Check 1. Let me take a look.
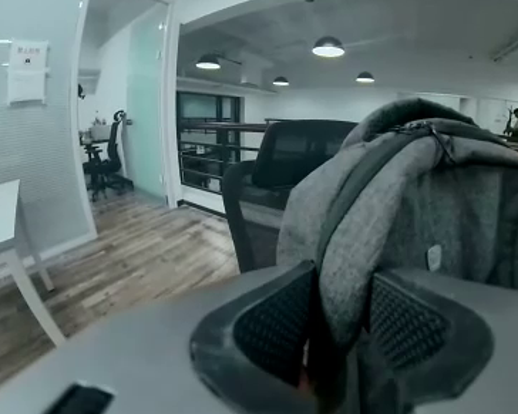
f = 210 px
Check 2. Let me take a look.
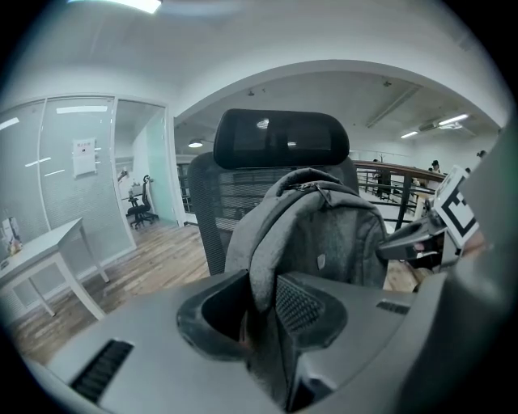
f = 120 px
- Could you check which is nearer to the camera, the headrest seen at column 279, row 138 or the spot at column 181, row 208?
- The headrest seen at column 279, row 138.
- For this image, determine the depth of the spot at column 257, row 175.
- 0.31 m.
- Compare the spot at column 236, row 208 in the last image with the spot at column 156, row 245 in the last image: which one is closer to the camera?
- The spot at column 236, row 208 in the last image.
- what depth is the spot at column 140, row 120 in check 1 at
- 2.78 m.
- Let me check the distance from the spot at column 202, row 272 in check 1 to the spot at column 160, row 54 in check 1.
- 2.33 m.
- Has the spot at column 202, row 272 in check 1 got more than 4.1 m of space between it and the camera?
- No.
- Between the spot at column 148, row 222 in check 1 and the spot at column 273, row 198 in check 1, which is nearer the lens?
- The spot at column 273, row 198 in check 1.
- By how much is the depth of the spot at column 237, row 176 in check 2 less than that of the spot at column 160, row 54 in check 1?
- 1.86 m.
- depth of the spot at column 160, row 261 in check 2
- 1.22 m.
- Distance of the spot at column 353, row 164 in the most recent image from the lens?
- 0.35 m.
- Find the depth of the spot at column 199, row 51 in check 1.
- 4.80 m.
